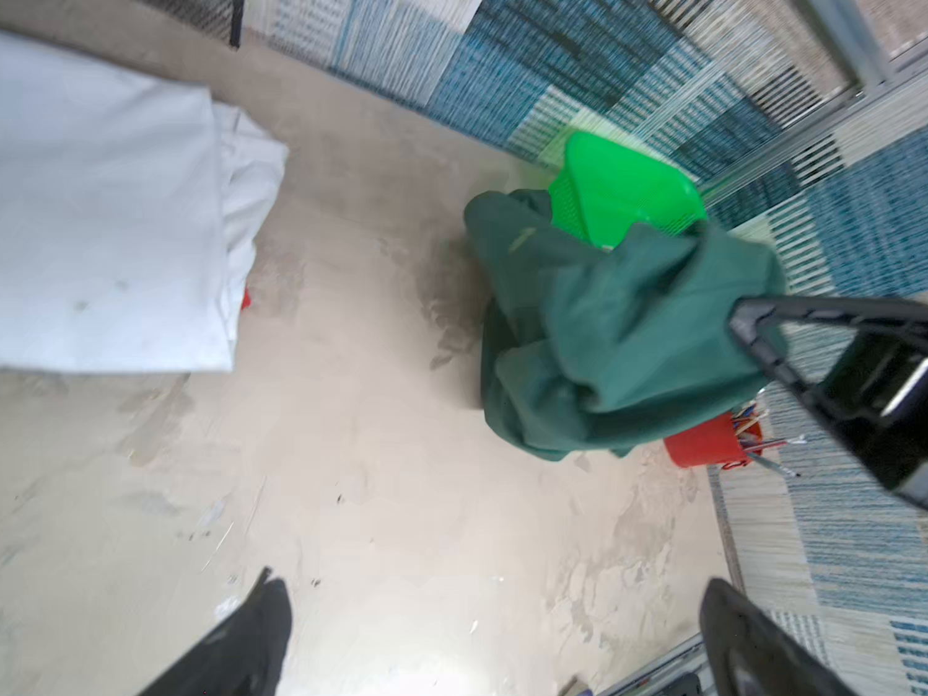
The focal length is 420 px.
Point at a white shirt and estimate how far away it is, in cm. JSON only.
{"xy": [65, 245], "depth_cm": 26.6}
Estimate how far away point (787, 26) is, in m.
0.55
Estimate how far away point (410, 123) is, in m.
0.56
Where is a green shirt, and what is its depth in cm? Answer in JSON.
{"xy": [606, 323], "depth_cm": 22.5}
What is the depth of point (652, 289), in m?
0.21
